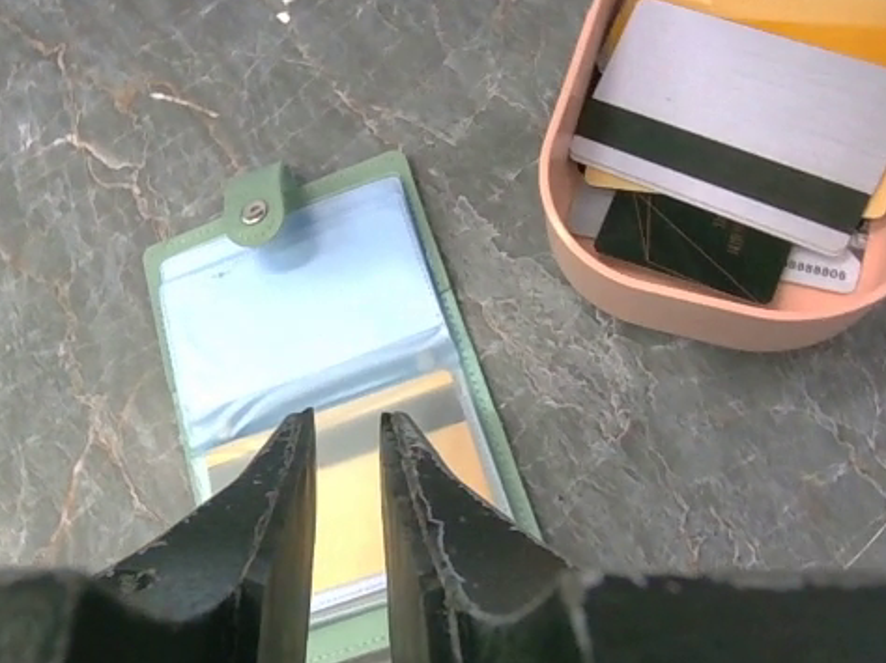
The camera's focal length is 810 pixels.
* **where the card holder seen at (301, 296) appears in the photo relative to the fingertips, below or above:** above
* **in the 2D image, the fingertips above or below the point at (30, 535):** above
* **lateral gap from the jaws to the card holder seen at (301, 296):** 0.016 metres to the left
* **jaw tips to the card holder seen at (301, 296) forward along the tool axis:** 0.103 metres
